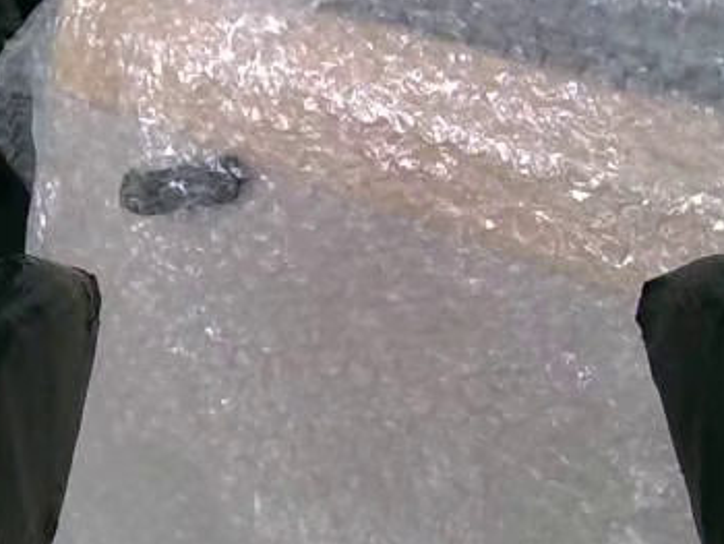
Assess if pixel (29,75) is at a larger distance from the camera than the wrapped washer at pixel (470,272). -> Yep.
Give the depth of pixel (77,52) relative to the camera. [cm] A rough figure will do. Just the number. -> 31
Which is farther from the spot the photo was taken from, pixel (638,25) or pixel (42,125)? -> pixel (42,125)
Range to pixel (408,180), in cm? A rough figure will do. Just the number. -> 26
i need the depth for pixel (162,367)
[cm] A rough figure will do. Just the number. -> 32
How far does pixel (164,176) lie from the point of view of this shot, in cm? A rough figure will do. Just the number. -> 30
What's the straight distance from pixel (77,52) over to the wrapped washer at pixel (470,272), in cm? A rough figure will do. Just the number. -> 17
